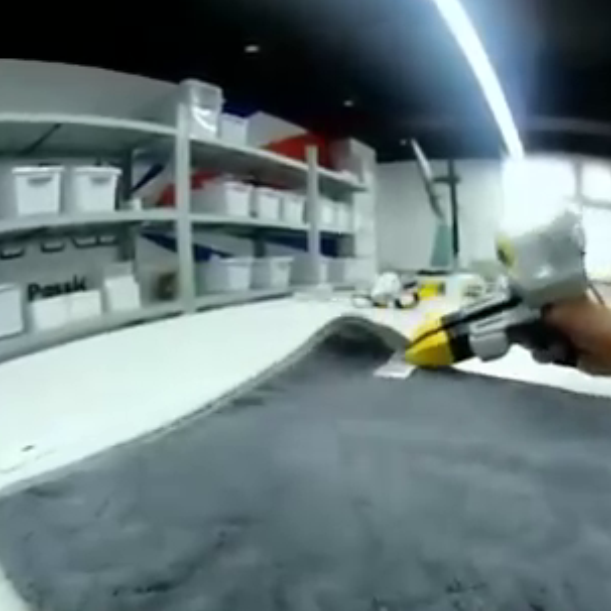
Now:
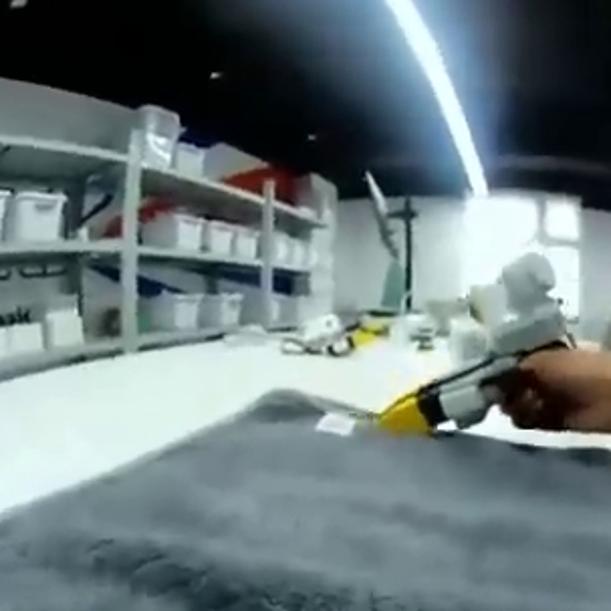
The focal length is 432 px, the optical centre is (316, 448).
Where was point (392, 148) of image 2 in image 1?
[428, 112]
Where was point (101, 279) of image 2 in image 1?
[153, 246]
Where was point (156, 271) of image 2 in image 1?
[206, 237]
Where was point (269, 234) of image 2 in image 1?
[314, 199]
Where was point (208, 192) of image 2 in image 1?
[254, 160]
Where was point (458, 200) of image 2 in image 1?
[496, 162]
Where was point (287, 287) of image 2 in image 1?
[332, 249]
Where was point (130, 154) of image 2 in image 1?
[178, 127]
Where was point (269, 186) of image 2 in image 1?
[311, 153]
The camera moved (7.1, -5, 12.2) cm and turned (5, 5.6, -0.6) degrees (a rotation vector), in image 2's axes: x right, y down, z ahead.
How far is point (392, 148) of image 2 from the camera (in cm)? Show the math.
In image 1: (428, 112)
Lens distortion: too large to triangulate
Estimated depth ≈ 382.2 cm
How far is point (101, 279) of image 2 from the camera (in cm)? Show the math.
In image 1: (153, 246)
Lens distortion: too large to triangulate
Estimated depth ≈ 255.7 cm
